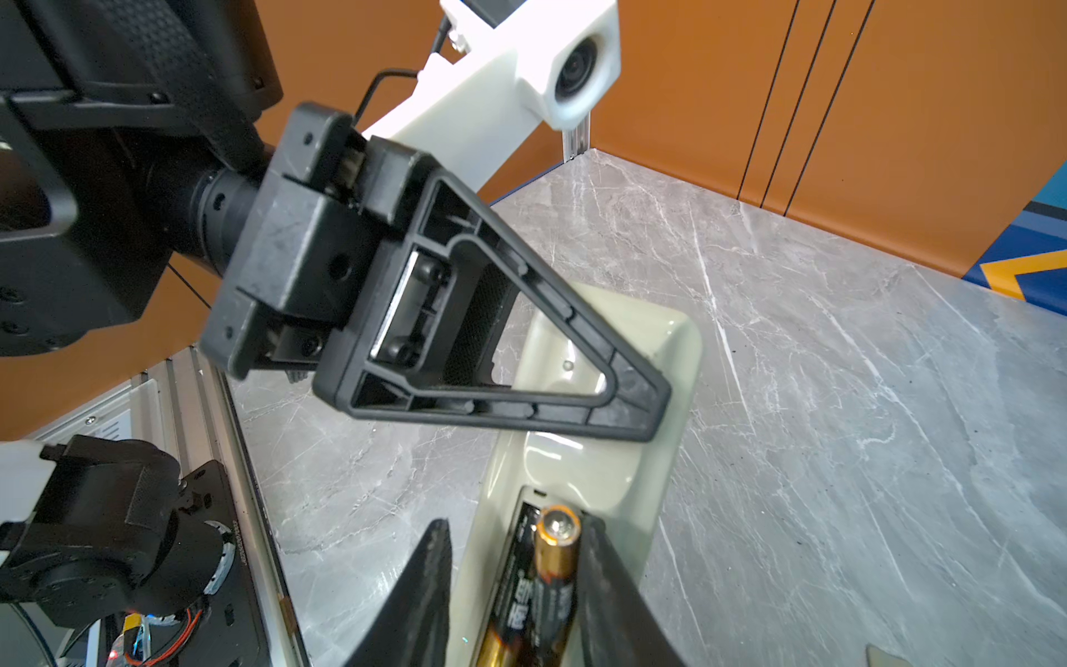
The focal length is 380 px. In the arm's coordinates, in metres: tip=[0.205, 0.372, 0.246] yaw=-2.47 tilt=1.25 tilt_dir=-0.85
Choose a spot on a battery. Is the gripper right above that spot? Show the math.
Battery: at (557, 524)
Going straight down, the gripper lands at: (522, 550)
Error right in the image: about 0.011 m
Error up in the image: about 0.001 m
Image right, in the arm's axes = (cos(yaw), sin(yaw)) = (cos(-2.47), sin(-2.47)) = (-0.783, -0.622)
Image up, in the arm's axes = (-sin(yaw), cos(yaw)) = (0.622, -0.783)
Move = error right * image right + error up * image up = 0.011 * (-0.783, -0.622) + 0.001 * (0.622, -0.783) = (-0.008, -0.008) m
Target = tip + move = (0.205, 0.372) + (-0.008, -0.008) = (0.197, 0.364) m
Length of the move = sqrt((-0.008)^2 + (-0.008)^2) = 0.011 m
Lined up (within 0.02 m)? 0.011 < 0.02, so yes
